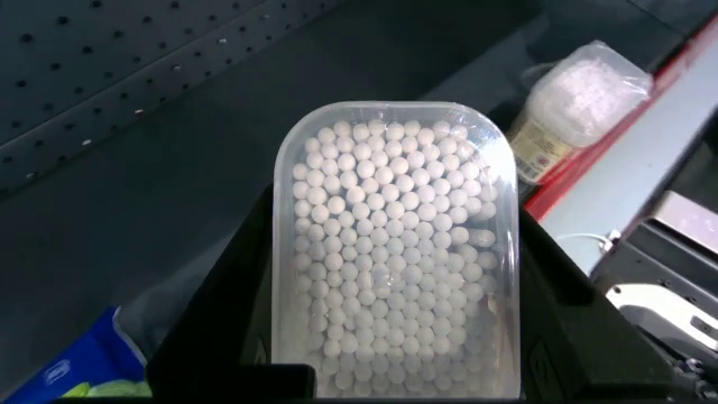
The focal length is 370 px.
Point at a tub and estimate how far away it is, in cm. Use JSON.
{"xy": [578, 95], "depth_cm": 25.4}
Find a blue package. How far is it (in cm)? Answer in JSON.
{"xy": [79, 370], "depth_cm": 21.7}
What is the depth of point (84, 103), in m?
0.287
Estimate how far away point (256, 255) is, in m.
0.100
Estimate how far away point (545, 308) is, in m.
0.086
